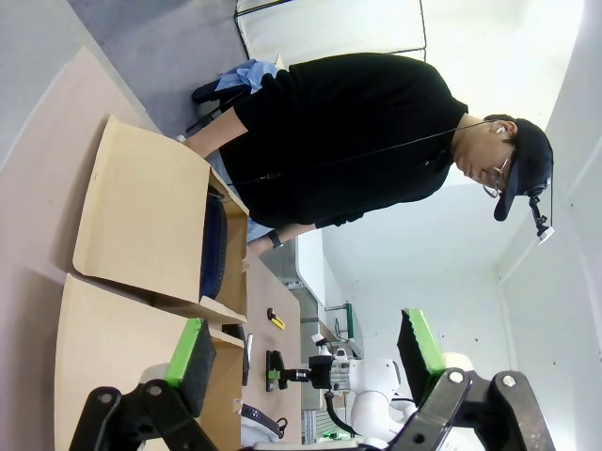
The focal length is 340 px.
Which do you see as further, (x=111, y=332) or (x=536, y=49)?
(x=536, y=49)

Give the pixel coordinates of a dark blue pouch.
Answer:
(213, 245)

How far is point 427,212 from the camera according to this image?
3077 millimetres

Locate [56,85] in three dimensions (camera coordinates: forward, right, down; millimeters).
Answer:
(319, -303, -180)

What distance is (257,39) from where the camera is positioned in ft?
9.629

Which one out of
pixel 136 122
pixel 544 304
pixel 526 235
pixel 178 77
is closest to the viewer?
pixel 136 122

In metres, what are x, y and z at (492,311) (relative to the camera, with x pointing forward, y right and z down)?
(3.177, 2.041, 0.864)

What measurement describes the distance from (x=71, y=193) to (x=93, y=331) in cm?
17.4

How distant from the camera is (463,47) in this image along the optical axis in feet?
7.810

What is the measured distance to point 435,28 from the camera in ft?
7.646

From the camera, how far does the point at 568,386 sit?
1781 mm

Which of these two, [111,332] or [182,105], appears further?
[182,105]

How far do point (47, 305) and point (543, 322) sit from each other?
319.5 cm

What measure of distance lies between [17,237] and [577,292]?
9.407 feet

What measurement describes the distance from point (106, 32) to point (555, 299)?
3491 mm

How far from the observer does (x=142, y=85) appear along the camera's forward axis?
1544 mm

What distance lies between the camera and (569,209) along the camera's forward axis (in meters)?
2.066

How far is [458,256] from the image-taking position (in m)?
3.417
